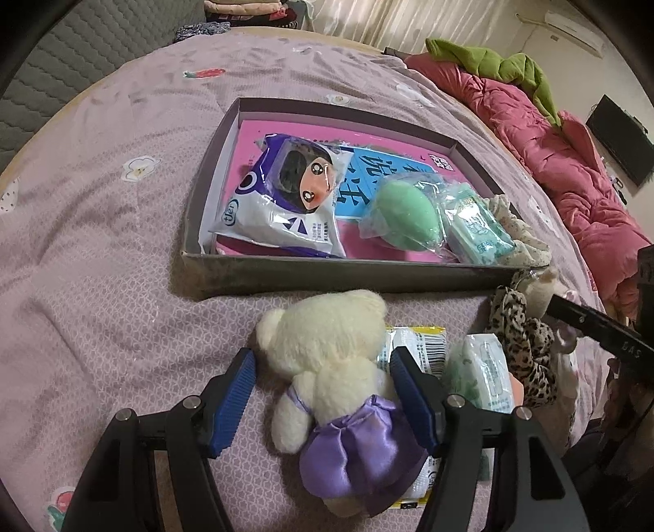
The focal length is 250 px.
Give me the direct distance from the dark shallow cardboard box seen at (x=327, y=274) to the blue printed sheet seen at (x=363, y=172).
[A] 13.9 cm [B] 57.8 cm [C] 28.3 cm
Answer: A
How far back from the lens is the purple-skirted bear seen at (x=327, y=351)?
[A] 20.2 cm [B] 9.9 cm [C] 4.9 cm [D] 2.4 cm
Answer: B
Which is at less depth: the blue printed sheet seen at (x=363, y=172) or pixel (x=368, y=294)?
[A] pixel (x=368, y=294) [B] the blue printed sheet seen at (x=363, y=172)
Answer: A
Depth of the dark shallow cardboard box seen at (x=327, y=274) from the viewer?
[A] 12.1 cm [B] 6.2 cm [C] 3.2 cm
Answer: A
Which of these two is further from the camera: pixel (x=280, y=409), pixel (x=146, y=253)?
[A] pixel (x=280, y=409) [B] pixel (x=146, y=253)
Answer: B
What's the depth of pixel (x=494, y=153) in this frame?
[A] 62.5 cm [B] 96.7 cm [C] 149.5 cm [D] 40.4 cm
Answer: D
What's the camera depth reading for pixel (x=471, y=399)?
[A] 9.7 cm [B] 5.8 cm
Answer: A
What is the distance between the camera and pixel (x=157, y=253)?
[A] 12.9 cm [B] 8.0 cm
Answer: A
